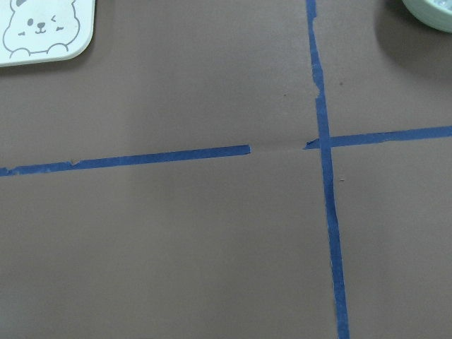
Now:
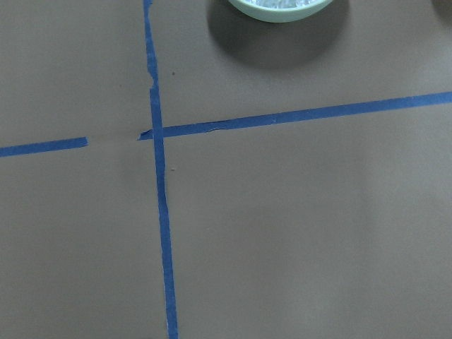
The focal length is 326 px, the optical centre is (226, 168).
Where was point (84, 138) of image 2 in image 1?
[247, 146]
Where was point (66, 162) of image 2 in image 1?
[228, 169]
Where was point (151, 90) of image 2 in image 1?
[317, 100]
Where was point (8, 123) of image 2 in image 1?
[169, 130]
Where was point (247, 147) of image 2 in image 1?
[424, 159]
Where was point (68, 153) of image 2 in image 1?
[230, 160]
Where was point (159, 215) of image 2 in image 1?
[328, 226]
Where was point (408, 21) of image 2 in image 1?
out of view
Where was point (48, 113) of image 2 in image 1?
[210, 120]
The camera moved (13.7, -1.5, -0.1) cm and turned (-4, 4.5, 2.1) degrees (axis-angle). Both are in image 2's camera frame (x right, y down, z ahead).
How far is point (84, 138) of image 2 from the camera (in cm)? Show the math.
In image 1: (247, 146)
Lens distortion: small
Corrected for the turn = (247, 146) rotated by (4, -4.5, -2.1) degrees = (220, 123)
Shift in x = 220 - 84 = 136 px
Pixels from centre = 220 - 226 = -6 px
Depth = (focal length · move right - pixels from centre · move ahead) / shift = (326 · 13.7 - (-6) · (-0.1)) / 136 = (4466.2 - 0.6) / 136 = 4465.6 / 136 = 32.8 cm
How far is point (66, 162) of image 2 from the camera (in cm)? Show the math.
In image 1: (228, 169)
Lens distortion: small
Corrected for the turn = (228, 169) rotated by (4, -4.5, -2.1) degrees = (202, 147)
Shift in x = 202 - 66 = 136 px
Pixels from centre = 202 - 226 = -24 px
Depth = (focal length · move right - pixels from centre · move ahead) / shift = (326 · 13.7 - (-24) · (-0.1)) / 136 = (4466.2 - 2.4) / 136 = 4463.8 / 136 = 32.8 cm
